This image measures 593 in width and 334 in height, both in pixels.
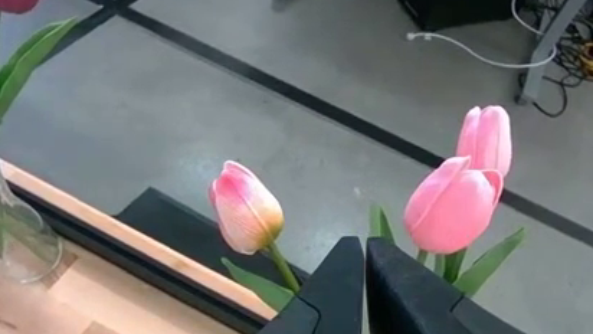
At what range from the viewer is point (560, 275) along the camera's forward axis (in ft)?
4.959

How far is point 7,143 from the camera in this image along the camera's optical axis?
1556 millimetres

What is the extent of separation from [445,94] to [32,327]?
1.828 m

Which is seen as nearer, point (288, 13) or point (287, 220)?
point (287, 220)

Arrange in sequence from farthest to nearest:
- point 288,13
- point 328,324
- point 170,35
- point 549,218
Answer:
point 288,13 > point 170,35 > point 549,218 > point 328,324

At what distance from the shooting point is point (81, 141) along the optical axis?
159.4 centimetres

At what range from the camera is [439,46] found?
7.068ft

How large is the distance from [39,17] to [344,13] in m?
1.274

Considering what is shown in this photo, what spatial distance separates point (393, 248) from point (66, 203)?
485 millimetres

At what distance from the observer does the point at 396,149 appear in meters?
1.753

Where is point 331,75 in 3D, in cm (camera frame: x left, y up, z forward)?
(-14.9, 37.7, 194.4)

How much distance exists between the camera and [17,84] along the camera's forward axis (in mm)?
314

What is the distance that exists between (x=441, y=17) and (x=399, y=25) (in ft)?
0.645

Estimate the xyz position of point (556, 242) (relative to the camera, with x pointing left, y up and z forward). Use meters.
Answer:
(-0.923, -0.267, 1.590)

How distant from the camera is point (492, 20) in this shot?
232.6cm

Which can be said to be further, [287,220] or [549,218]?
[549,218]

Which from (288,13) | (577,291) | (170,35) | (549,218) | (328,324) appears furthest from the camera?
(288,13)

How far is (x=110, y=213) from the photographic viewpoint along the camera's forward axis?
145.1 centimetres

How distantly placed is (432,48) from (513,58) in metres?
0.408

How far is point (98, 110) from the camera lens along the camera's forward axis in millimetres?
1682

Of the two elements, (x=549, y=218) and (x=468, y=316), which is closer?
(x=468, y=316)

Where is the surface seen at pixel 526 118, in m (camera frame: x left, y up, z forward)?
(-0.986, 0.208, 1.948)

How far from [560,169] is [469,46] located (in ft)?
2.395
